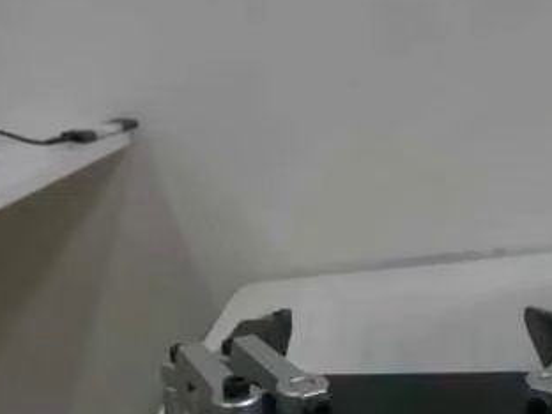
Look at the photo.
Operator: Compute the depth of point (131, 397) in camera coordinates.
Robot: It's roughly 0.854 metres from the lens.
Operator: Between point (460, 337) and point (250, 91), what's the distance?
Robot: Approximately 0.361 metres.
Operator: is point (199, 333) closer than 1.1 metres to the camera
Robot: yes
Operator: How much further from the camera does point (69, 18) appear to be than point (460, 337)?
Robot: It's 0.190 metres farther away.
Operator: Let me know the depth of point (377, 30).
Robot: It's about 0.624 metres away.
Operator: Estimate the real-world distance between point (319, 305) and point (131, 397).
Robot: The distance is about 0.352 metres.
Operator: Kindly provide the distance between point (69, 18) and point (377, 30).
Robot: Looks like 0.360 metres.
